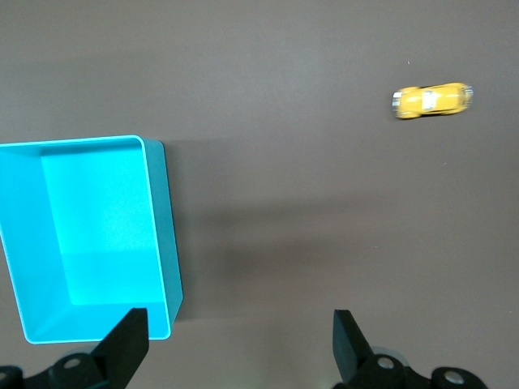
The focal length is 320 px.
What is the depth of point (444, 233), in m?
0.549
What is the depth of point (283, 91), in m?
0.511
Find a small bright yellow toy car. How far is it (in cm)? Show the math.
Location: (431, 100)
Edge pixels: (391, 104), (472, 96)
Apparent size = √((472 − 391)² + (104 − 96)²) = 81 px
Real size ≈ 12.8 cm
Depth = focal length × real size ÷ apparent size = 320 × 12.8 ÷ 81 = 50.6 cm
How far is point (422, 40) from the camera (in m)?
0.487
